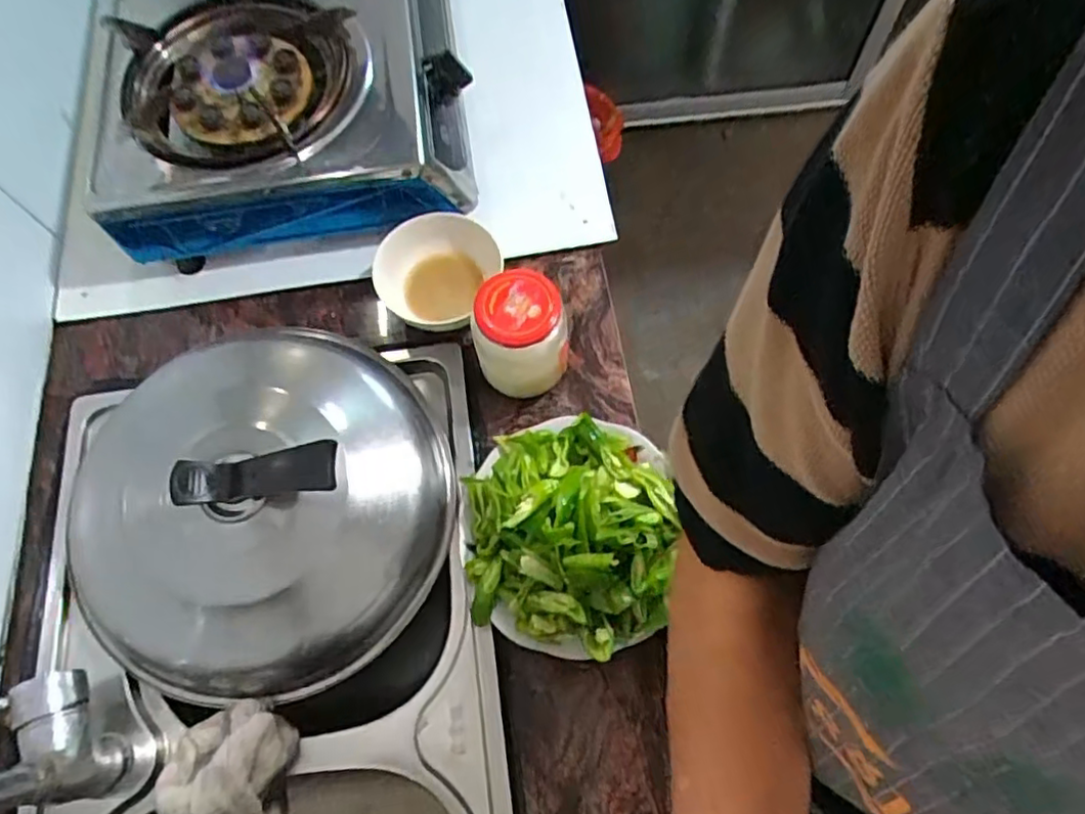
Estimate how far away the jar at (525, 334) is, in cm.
60.0
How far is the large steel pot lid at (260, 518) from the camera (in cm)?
55.9
